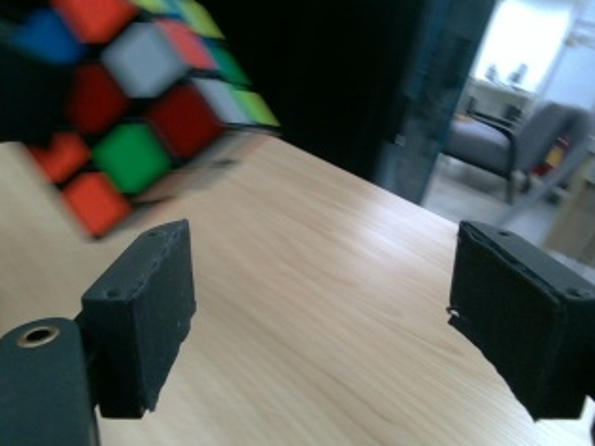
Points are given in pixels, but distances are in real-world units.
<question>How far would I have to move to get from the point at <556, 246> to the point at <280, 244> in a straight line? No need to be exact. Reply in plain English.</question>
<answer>The Euclidean distance from the point at <556, 246> to the point at <280, 244> measures 1408 mm.</answer>
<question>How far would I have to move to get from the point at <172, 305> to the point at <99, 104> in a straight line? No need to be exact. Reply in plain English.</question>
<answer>The Euclidean distance from the point at <172, 305> to the point at <99, 104> measures 57 mm.</answer>
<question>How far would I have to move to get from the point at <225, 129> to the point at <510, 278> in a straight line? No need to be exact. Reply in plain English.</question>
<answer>The Euclidean distance from the point at <225, 129> to the point at <510, 278> measures 73 mm.</answer>
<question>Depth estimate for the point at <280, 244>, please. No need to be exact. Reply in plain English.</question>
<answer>The camera sees the point at <280, 244> at a depth of 374 mm.</answer>
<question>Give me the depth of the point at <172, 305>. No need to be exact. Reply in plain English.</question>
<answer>The point at <172, 305> appears at a camera distance of 85 mm.</answer>
